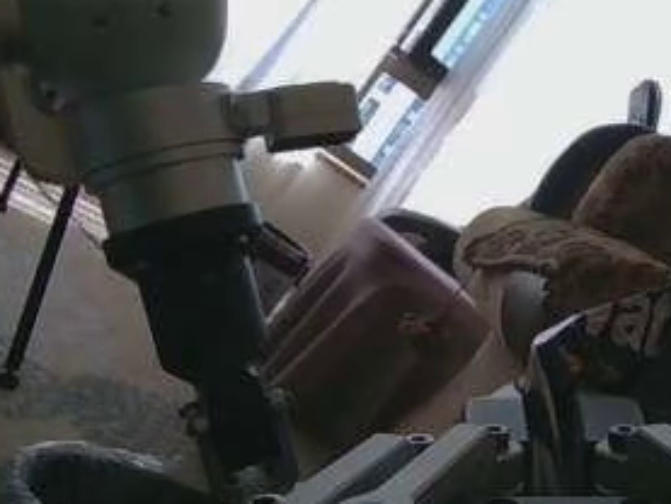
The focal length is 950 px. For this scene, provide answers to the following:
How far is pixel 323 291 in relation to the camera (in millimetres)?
2285

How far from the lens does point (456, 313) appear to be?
159.1 centimetres

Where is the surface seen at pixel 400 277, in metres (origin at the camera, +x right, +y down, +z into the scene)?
(0.150, 0.056, 2.144)

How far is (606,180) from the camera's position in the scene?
1.665 metres

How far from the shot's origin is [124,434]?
1.568 metres

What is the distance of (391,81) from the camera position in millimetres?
3534

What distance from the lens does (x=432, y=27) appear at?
345.4 cm

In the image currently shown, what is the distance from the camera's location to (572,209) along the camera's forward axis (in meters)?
1.844

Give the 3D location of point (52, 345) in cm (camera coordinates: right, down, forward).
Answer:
(-47.5, 15.7, 173.6)

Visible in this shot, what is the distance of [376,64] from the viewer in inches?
138.60

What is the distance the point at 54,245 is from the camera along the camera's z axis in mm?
1508

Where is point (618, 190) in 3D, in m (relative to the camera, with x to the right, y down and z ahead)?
(0.501, -0.109, 1.629)
